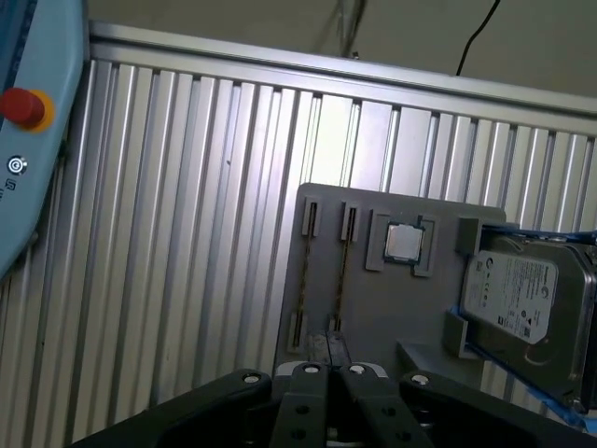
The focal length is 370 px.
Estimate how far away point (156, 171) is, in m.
0.360
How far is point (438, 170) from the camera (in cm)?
36.2
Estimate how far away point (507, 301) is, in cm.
28.5
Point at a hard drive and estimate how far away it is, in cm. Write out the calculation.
Position in the image: (527, 303)
Endpoints: (528, 233), (528, 383)
Size in pixels = 383 - 233 = 150 px
True size ≈ 10.6 cm
Distance = focal length * true size / size in pixels = 370 * 10.6 / 150 = 26.1 cm
